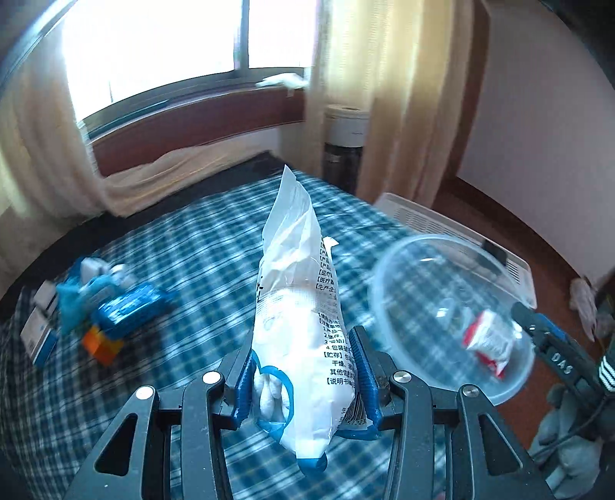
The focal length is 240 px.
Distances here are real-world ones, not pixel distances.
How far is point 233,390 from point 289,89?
653 millimetres

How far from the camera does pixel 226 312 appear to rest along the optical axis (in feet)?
0.78

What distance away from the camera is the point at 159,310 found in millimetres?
223

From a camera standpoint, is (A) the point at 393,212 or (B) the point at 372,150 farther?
(B) the point at 372,150

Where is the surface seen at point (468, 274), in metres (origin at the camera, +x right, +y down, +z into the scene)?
(0.229, 0.006, 0.286)

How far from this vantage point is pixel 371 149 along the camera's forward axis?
0.79 m

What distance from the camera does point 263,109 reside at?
0.49 meters

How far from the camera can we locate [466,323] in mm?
228

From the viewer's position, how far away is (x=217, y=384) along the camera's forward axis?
0.07 m

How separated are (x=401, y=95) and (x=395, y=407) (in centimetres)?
90.6

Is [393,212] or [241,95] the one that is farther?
[393,212]

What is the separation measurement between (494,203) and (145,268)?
2.74 meters

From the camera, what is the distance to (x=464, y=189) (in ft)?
6.67

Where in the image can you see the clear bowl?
(388, 277)

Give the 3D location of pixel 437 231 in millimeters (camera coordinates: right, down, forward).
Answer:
(346, -105, 566)

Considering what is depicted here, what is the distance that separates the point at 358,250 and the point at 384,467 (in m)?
0.25

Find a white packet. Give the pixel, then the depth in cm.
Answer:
[298, 308], 9.2 cm

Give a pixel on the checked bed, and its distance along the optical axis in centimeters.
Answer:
(184, 246), 30.3 centimeters

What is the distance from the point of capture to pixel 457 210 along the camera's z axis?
6.078 feet

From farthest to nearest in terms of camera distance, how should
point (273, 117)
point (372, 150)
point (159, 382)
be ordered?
point (372, 150) → point (273, 117) → point (159, 382)
